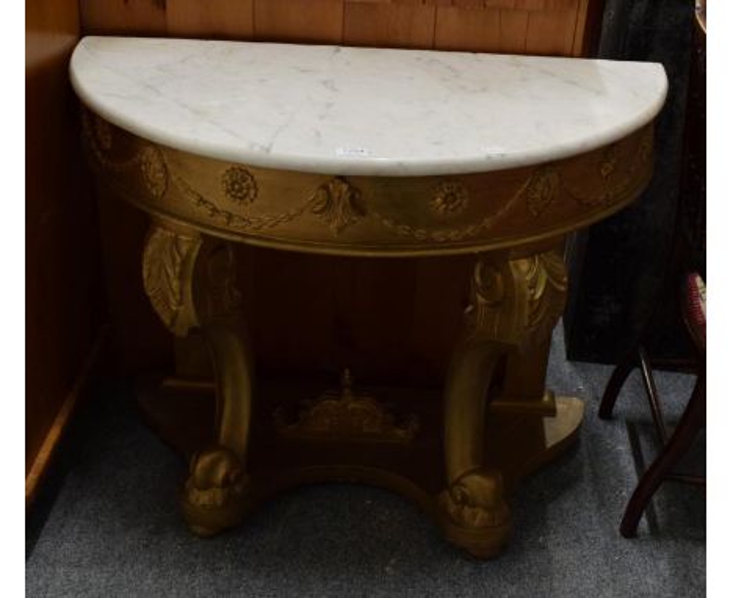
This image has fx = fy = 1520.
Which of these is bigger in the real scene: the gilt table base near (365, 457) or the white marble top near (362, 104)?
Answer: white marble top
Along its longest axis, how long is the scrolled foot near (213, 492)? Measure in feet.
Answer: 0.5
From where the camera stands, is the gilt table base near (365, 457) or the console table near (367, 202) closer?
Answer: console table
